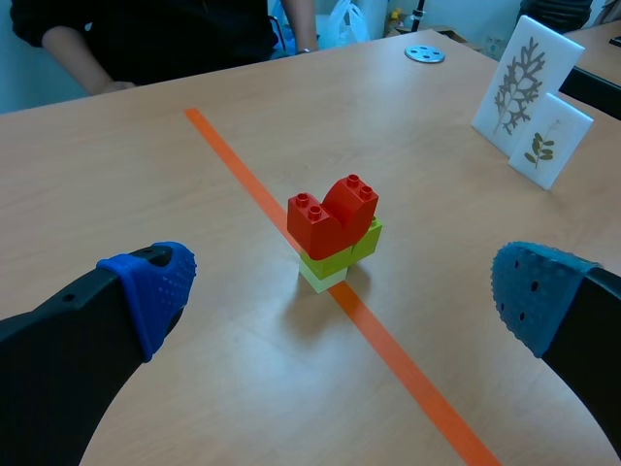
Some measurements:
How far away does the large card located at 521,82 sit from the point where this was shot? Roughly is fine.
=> 46 centimeters
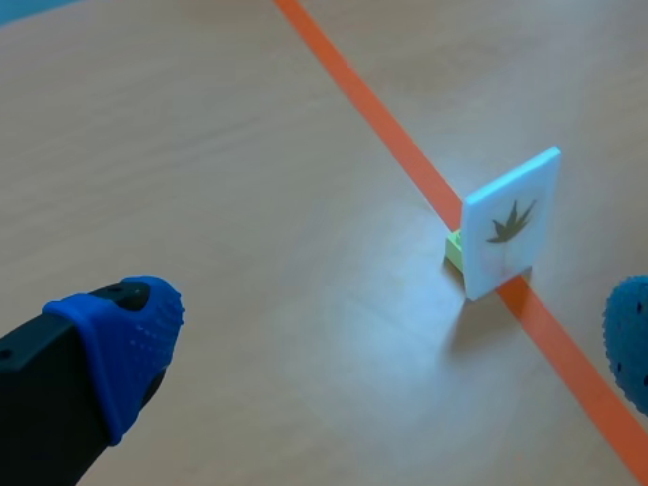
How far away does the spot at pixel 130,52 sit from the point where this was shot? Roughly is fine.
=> 50 centimeters
